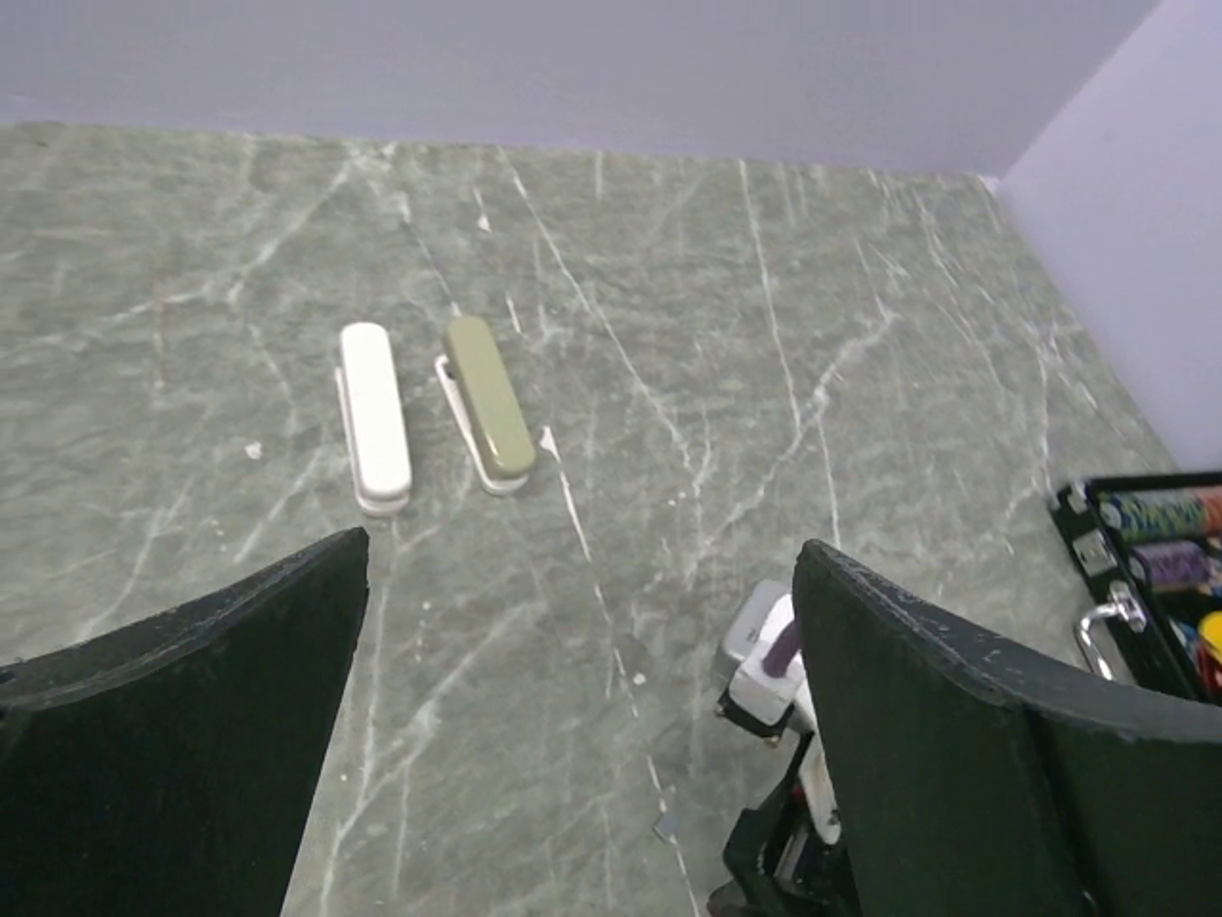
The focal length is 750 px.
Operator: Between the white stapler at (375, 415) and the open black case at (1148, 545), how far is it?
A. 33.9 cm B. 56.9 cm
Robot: B
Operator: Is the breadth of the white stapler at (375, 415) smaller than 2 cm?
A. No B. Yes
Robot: A
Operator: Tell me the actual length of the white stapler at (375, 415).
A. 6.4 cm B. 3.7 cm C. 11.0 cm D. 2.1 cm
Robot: C
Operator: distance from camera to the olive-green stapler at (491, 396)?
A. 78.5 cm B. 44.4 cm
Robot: B
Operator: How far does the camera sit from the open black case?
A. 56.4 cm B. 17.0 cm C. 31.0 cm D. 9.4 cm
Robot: A
